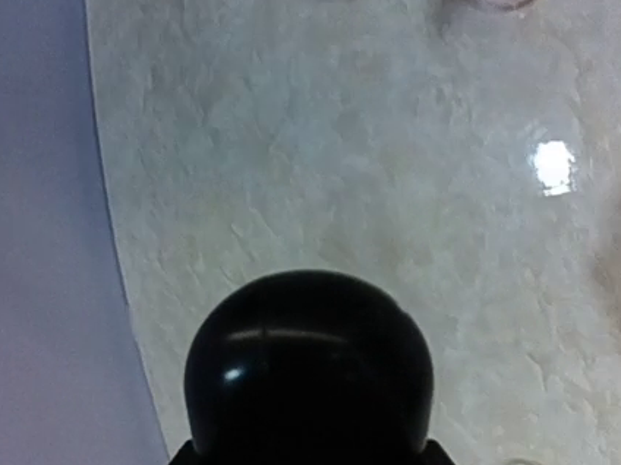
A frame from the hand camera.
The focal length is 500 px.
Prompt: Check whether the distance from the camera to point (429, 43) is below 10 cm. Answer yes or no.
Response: no

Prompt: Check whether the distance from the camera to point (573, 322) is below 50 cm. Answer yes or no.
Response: yes

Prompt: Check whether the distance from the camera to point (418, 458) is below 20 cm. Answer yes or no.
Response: yes

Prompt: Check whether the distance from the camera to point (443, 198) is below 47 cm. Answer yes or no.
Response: yes

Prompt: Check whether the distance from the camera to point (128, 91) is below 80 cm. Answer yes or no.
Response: yes

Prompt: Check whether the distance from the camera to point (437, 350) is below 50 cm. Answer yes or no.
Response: yes

